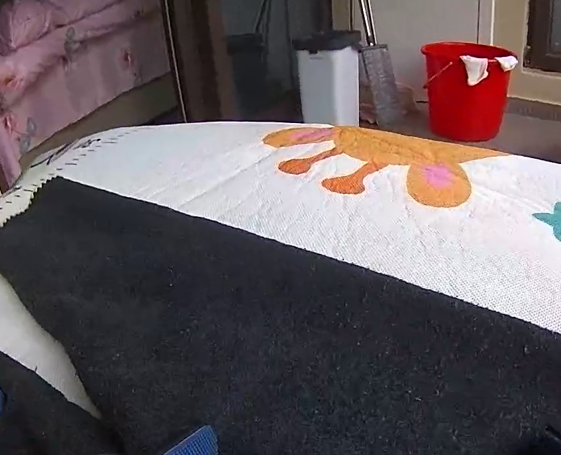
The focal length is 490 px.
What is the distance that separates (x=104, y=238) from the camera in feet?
0.903

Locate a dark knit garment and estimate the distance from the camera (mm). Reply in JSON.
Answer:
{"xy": [370, 367], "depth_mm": 162}

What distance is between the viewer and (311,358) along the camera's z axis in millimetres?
170

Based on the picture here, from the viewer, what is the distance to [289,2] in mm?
2021

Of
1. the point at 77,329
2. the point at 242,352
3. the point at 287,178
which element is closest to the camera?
the point at 242,352

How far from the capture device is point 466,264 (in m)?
0.224

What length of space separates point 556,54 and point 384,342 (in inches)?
81.12

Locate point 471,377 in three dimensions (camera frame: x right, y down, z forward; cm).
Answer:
(6.2, 4.9, 14.8)

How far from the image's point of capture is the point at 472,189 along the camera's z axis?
0.288 meters

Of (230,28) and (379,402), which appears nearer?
(379,402)

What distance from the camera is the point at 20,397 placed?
0.153 metres

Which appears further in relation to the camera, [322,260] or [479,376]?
[322,260]

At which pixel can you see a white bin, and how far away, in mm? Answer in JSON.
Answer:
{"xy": [330, 76], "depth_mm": 1623}

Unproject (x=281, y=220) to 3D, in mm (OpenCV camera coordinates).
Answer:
(0, -4, 282)

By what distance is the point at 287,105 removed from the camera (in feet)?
6.539

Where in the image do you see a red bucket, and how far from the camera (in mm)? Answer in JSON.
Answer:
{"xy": [466, 89], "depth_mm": 1557}

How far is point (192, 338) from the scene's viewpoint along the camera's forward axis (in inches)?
7.51

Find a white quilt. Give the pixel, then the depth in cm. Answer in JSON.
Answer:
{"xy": [503, 254], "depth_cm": 22.8}

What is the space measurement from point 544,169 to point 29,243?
1.139 ft

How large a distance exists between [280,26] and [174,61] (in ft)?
2.529

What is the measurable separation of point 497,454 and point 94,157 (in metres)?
0.412
